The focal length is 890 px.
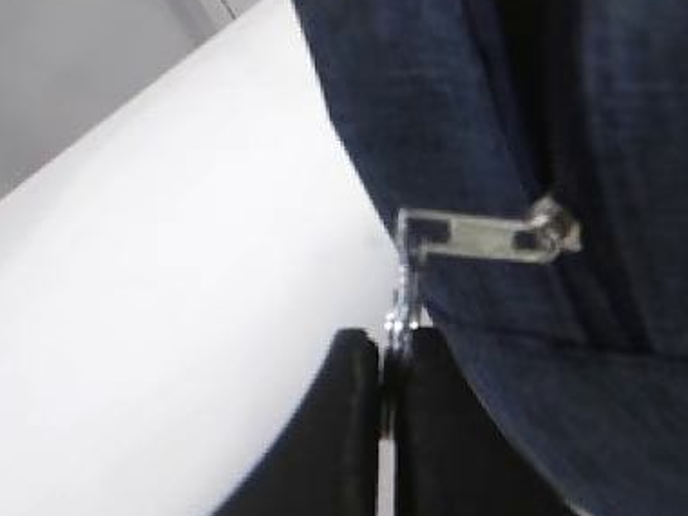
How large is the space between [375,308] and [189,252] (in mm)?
150

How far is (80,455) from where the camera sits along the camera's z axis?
0.365 metres

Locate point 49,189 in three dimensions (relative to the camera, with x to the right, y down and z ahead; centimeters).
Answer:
(-20.8, -4.9, 64.2)

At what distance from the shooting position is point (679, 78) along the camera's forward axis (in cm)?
9.8

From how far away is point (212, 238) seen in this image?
1.490 ft

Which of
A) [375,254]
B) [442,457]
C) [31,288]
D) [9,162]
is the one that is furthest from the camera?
[9,162]

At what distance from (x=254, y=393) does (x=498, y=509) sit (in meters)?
0.264

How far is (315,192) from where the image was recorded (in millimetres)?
435

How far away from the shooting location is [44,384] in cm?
42.5

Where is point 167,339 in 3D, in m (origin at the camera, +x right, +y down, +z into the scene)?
(-0.078, 0.036, 0.400)

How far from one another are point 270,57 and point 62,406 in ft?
1.037

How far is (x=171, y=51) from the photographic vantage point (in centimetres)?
92.1

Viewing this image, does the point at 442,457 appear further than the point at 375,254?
No

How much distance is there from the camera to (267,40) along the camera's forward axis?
26.01 inches

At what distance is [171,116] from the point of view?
0.633 meters

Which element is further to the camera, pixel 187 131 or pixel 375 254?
pixel 187 131

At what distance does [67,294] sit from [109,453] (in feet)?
0.513

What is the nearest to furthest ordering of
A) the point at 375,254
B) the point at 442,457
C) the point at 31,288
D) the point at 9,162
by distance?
the point at 442,457 → the point at 375,254 → the point at 31,288 → the point at 9,162

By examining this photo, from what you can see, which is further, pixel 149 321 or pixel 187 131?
pixel 187 131

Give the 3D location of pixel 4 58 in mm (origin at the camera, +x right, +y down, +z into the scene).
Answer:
(-308, -182, 823)

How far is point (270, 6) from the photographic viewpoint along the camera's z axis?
0.729 meters

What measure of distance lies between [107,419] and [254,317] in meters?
0.071

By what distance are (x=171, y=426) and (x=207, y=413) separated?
17 mm
